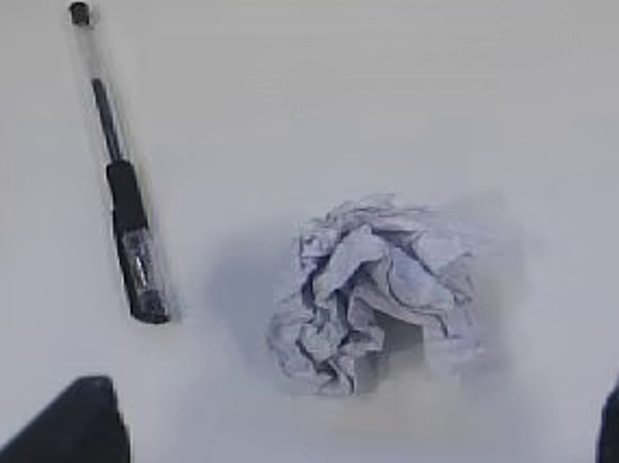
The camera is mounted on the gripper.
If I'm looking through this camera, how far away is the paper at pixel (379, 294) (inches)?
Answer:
Estimated at 13.1 inches.
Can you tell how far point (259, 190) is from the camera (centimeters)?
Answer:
Estimated at 39.9 centimeters.
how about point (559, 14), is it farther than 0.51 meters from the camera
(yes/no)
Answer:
No.
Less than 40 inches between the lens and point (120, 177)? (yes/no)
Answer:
Yes.
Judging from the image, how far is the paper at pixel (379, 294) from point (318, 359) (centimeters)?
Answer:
roughly 3.2 centimeters
